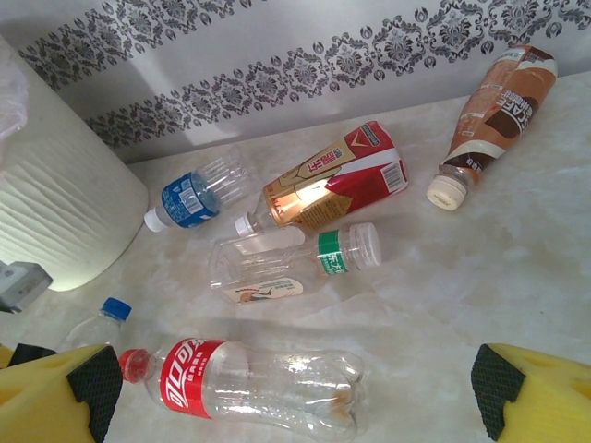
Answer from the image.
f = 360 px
Looking at the red-labelled cola bottle @ (249,388) and the blue-labelled bottle @ (189,195), what sits nearer the lens is the red-labelled cola bottle.
The estimated depth of the point at (245,180) from the camera is 0.507 m.
Looking at the point at (66,53) and the point at (322,185), the camera sits closer to the point at (322,185).
Of the point at (103,54) and the point at (499,322), the camera is farther from the point at (103,54).
In the comparison between the point at (367,109) and the point at (572,169), the closer to the camera is the point at (572,169).
The distance separating the red-labelled cola bottle @ (249,388) and the blue-labelled bottle @ (189,195) is roughly 0.248 m.
